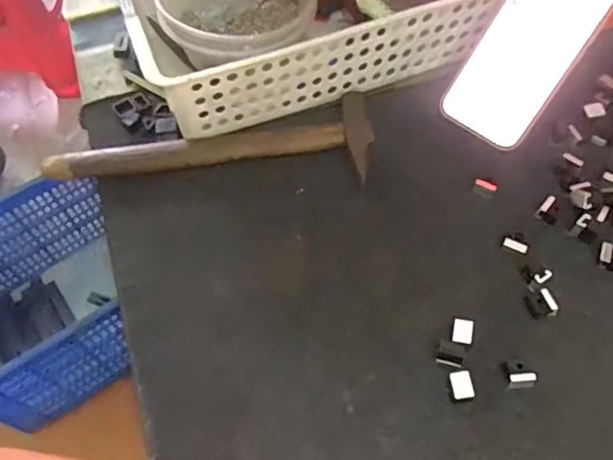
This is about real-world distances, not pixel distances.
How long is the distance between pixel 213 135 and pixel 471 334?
26.8cm

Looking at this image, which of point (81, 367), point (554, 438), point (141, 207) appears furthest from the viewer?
point (81, 367)

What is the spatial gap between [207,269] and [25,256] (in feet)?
2.942

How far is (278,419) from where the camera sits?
0.380 m

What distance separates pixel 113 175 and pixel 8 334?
0.940 m

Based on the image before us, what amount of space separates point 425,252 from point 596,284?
124 millimetres

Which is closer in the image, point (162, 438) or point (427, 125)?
point (162, 438)

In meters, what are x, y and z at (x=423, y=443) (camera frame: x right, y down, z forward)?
(0.074, 0.134, 0.364)

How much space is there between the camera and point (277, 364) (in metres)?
0.400

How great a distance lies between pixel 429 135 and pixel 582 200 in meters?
0.129

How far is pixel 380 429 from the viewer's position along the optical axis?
37.0cm

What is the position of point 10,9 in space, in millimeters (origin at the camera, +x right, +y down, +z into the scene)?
(-752, -559, 1416)

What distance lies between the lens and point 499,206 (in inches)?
17.57

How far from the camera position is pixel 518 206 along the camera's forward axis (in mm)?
445

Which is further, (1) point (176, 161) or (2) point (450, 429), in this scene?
(1) point (176, 161)

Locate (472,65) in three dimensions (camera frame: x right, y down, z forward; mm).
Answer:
(143, -142, 485)

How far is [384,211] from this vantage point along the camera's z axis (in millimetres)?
442

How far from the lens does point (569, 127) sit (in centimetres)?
47.4

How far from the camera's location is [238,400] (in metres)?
0.388

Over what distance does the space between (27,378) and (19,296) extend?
0.316m

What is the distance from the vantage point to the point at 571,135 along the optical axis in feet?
1.553

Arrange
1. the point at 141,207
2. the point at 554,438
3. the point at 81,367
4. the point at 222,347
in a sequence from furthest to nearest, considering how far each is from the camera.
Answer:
1. the point at 81,367
2. the point at 141,207
3. the point at 222,347
4. the point at 554,438
